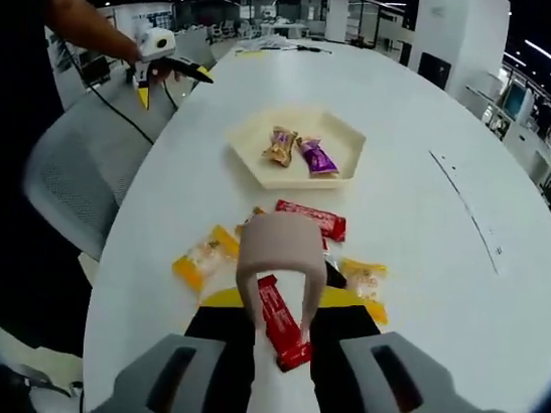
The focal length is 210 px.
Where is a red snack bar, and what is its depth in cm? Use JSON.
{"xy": [331, 223], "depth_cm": 24.2}
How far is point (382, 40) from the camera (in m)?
4.470
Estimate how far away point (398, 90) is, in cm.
66.3
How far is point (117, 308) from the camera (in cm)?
16.1
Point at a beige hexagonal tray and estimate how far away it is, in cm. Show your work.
Position in the image: (342, 142)
Opposite edges: (233, 148), (363, 146)
Span in the image = √((363 − 233)² + (148 − 146)²) = 130 px
Actual span ≈ 20.7 cm
Depth = focal length × actual span / span in the image = 210 × 20.7 / 130 = 33.4 cm
